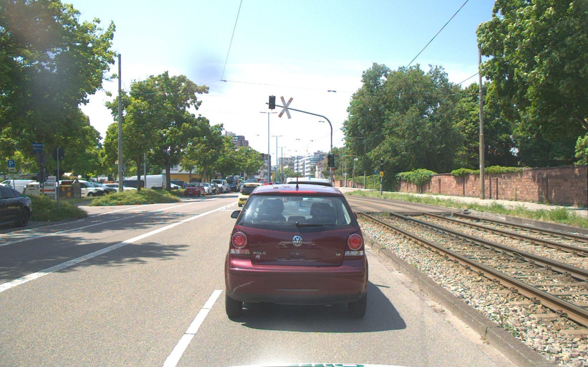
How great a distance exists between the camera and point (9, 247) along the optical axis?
38.8 feet

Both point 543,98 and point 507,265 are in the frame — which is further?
point 543,98

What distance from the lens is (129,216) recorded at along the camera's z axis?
23.1 metres

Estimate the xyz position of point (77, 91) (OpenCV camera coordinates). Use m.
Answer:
(-9.39, -3.61, 21.00)

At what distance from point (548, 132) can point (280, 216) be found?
25005mm

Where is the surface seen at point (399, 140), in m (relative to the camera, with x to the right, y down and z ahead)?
(13.69, -5.17, 67.55)

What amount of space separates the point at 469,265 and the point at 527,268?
1.12 m

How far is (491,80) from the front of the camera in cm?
2962

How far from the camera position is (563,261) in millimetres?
9872

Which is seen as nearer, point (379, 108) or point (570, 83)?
point (570, 83)

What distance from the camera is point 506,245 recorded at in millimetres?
12431

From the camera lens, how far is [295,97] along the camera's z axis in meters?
29.8

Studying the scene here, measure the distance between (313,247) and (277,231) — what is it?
414 millimetres

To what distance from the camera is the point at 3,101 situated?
66.1 ft

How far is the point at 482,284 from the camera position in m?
7.65

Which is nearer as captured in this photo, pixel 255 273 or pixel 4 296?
pixel 255 273

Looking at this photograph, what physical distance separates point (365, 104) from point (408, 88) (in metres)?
6.77

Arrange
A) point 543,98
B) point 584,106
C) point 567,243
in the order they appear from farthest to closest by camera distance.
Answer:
point 584,106, point 543,98, point 567,243

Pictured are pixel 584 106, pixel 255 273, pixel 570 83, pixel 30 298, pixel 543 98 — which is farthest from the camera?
pixel 584 106

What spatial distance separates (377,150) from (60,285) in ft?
209

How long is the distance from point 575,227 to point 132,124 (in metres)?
31.7

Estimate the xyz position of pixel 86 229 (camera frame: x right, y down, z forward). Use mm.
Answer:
(-7130, 1560, 16611)

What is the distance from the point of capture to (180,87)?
163ft
